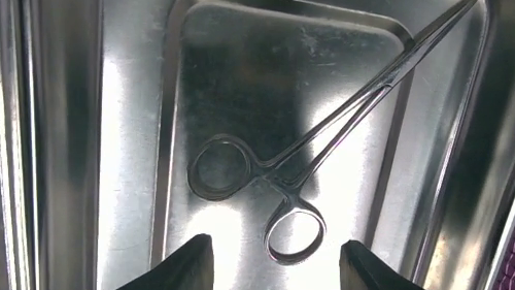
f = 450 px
Does reaching the shiny two-compartment rectangular steel tray at column 44, row 97 mean moving the hand left or right? Confirmed: left.
Compute the distance along the gripper's forward axis from the finger tips to the shiny two-compartment rectangular steel tray at column 44, row 97. Give it in inches. A rough figure will do. 2 inches.
